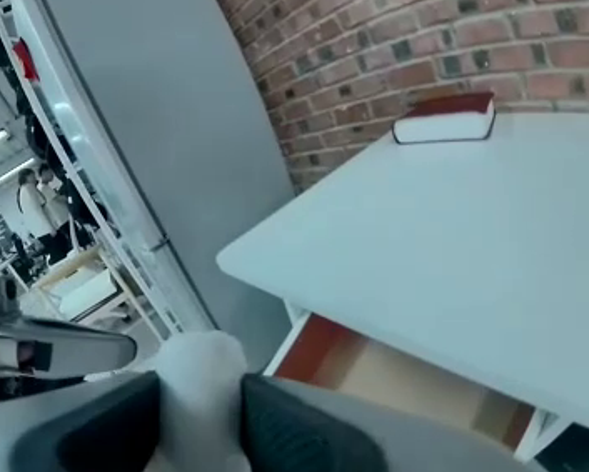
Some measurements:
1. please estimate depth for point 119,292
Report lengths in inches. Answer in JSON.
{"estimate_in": 39.2}
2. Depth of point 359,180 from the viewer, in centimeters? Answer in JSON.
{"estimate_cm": 36.8}
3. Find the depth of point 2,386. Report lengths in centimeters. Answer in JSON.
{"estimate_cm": 8.0}
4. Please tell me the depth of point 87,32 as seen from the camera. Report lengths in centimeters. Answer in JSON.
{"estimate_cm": 36.2}
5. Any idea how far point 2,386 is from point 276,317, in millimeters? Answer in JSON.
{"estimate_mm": 890}
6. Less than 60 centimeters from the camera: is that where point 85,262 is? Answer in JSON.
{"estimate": false}
